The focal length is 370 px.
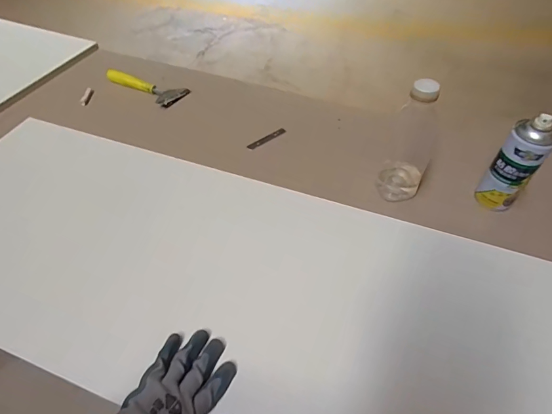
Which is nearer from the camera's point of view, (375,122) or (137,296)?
(375,122)

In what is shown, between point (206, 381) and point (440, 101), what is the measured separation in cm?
269.5

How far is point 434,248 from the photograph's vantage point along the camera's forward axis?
0.55 metres

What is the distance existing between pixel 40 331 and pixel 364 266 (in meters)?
0.78

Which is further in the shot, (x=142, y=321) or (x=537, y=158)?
(x=142, y=321)

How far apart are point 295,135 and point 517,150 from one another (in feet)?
1.39

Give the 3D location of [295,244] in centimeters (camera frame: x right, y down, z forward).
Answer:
(3.5, 6.9, 67.2)

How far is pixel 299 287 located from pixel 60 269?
0.61 m

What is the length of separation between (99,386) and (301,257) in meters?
0.71

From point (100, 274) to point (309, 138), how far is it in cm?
65.5

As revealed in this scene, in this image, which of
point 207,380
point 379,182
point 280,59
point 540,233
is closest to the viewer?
point 207,380

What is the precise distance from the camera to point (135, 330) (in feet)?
3.42

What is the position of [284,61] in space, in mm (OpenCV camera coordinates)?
(60, -1069, 2704)

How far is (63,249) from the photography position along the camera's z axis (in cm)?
89.6

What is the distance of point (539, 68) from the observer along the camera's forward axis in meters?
2.28

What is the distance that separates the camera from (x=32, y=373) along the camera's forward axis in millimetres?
1372

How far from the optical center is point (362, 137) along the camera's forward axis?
0.84m

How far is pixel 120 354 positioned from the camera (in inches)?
39.94

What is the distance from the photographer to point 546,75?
226.3cm

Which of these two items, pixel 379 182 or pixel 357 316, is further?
pixel 379 182

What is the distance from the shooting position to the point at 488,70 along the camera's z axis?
246.1cm

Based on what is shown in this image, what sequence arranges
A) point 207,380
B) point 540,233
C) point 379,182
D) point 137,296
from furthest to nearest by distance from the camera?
point 137,296 → point 540,233 → point 379,182 → point 207,380

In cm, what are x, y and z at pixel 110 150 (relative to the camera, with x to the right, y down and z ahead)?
(-41.3, -14.1, 92.1)
